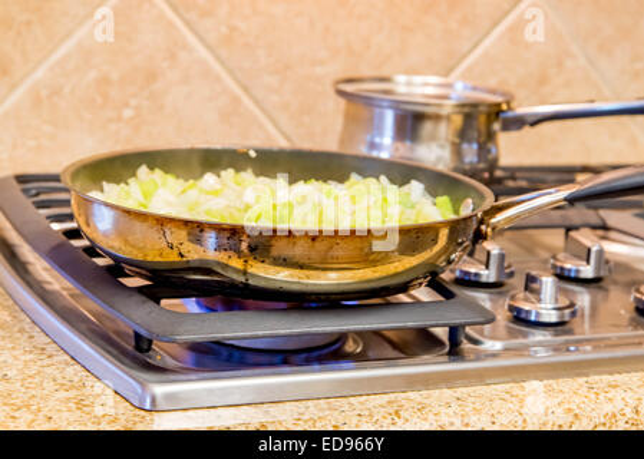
Input: I need the actual distance from the saucepan lid @ (422, 93) to the stove control knob @ (541, 301), not the on-screen one. Report lengths in inches. Round it.
Output: 14 inches.
Input: the gas burner @ (273, 355) vs the saucepan lid, which is further away
Output: The saucepan lid.
Input: The gas burner @ (273, 355): how long, in inches? Round it.
Output: 4 inches.
Input: What would the saucepan lid measure tip to tip, in inches? Round it.
Output: 6 inches.
